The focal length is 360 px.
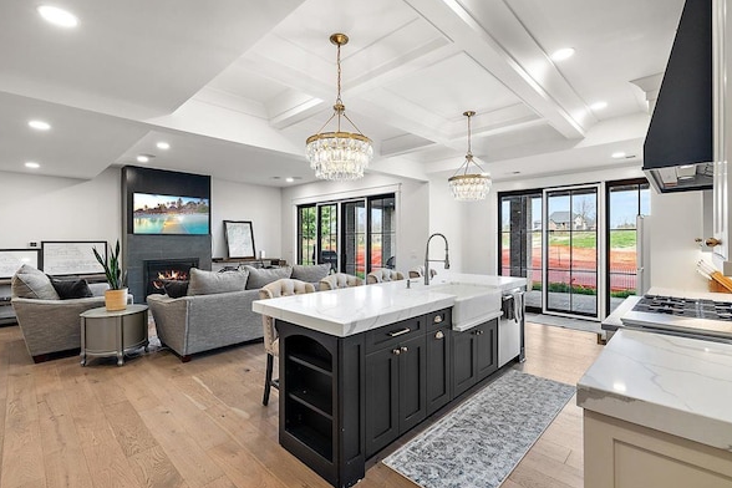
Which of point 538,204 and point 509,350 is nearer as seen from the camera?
point 509,350

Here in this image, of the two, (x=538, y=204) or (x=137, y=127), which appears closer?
(x=137, y=127)

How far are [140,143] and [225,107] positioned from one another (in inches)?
85.9

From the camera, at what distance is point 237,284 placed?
439 cm

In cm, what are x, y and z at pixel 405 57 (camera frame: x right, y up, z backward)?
(29, 140, -272)

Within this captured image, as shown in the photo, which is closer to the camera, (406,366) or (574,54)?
(406,366)

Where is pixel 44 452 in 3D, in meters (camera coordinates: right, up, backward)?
(-2.02, -1.31, -2.27)

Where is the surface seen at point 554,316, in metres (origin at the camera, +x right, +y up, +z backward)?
(3.20, -1.23, -6.16)

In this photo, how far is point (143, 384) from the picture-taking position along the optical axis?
3364 millimetres

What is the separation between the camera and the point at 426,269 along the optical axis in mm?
3266

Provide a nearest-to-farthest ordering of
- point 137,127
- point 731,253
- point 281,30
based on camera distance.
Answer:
point 731,253
point 281,30
point 137,127

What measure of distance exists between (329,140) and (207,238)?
5.50 meters

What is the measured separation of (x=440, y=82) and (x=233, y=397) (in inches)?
133

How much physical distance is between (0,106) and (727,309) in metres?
5.37

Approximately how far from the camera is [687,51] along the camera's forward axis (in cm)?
143

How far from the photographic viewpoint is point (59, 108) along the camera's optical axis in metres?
2.80

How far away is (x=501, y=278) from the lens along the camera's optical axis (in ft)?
13.2

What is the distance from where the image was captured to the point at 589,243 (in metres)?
5.84

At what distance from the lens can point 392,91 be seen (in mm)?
3603

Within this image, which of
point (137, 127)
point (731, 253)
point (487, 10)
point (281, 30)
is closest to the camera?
point (731, 253)

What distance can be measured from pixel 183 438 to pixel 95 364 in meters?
2.24

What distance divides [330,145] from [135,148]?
4.06 meters

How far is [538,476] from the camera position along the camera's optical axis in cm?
207
